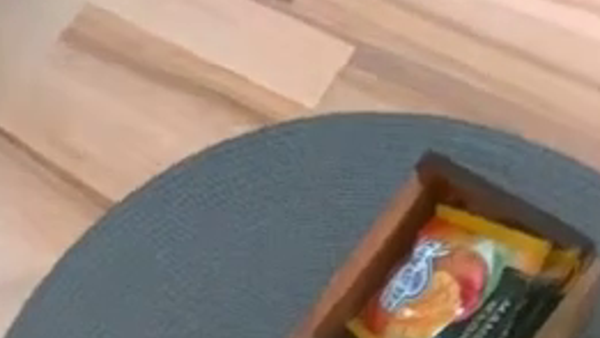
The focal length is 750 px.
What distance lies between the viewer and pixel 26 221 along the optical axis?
40.4 centimetres

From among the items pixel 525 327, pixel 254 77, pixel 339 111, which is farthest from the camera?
pixel 254 77

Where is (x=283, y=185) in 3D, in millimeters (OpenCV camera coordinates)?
(-8, 9, 363)

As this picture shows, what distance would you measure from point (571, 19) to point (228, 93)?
17.4 cm

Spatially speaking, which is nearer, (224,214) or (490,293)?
(490,293)

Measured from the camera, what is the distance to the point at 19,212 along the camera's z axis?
0.408 meters

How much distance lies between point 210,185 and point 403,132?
0.099 metres

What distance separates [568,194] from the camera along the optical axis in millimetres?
321

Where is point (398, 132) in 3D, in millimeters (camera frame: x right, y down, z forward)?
(47, -16, 359)

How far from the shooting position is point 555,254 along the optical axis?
24.3 centimetres

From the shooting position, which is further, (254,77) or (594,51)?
(254,77)

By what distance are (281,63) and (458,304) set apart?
7.57 inches

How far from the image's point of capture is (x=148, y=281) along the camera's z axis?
0.361m

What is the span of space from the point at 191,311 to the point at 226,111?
11.0cm

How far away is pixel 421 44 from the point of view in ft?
1.252

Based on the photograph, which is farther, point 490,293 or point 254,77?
point 254,77

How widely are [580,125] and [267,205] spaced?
14.7 cm

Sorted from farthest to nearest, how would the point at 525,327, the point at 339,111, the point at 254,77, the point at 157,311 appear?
the point at 254,77 → the point at 339,111 → the point at 157,311 → the point at 525,327

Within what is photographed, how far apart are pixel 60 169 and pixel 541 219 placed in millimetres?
268

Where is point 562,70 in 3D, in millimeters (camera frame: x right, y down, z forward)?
(121, -45, 352)

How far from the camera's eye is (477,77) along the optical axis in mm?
364

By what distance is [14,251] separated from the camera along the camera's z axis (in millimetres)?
396

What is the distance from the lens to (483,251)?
25.9 centimetres
